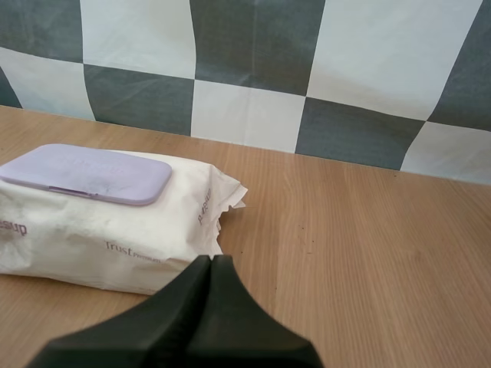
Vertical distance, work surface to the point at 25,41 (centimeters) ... 9.9
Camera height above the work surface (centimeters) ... 21.5
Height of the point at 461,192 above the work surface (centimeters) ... 0.0
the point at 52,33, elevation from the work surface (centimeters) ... 11.4
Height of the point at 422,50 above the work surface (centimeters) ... 16.1
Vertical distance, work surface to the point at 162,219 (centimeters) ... 6.8
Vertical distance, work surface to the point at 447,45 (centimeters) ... 17.1
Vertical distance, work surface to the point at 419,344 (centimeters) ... 0.0
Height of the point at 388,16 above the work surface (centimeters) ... 19.0
